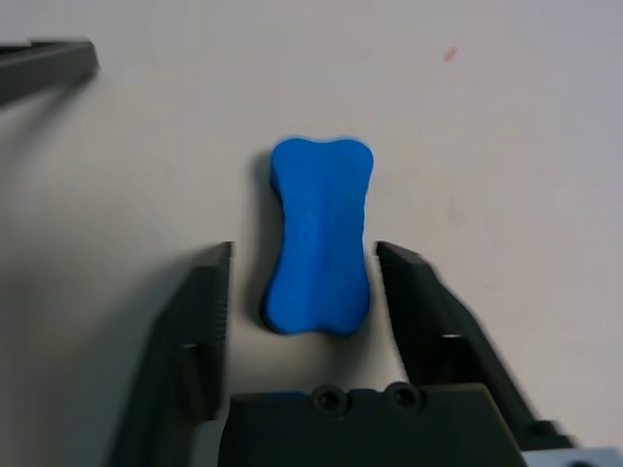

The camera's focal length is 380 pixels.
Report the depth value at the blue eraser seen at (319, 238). about 143 millimeters
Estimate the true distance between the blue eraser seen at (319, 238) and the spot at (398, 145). about 60 millimeters
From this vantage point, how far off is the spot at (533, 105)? about 182 millimeters
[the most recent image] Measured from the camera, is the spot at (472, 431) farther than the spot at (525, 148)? no
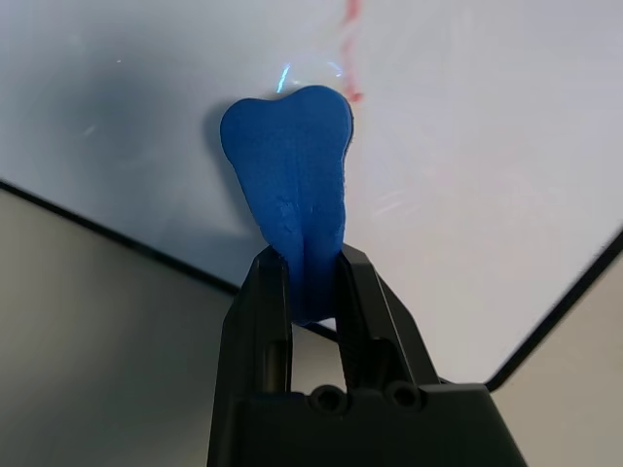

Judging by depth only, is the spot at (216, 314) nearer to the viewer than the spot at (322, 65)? no
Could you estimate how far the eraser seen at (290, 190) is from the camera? about 116 millimeters
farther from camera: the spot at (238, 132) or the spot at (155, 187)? the spot at (155, 187)
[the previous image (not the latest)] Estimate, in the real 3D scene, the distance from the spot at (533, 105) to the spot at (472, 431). about 173 millimeters
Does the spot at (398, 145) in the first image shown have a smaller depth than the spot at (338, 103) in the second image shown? no
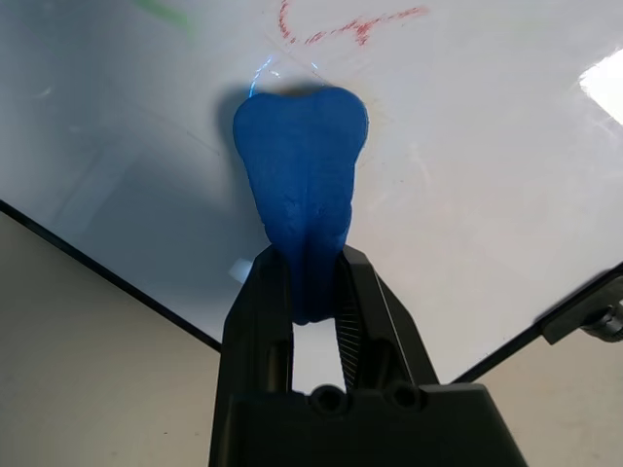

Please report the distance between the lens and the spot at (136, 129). about 140 millimeters
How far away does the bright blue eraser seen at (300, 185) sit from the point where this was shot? about 115 millimeters
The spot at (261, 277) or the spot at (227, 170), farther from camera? the spot at (227, 170)
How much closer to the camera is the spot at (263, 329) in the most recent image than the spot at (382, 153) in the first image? 80 millimeters
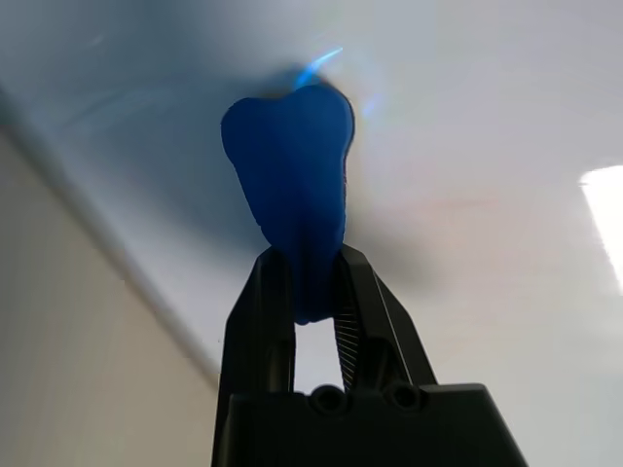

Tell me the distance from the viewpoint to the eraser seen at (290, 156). about 112 millimeters
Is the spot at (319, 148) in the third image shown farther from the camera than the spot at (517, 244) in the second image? no
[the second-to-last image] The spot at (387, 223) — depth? about 154 millimeters
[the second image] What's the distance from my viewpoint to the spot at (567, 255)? about 150 millimeters
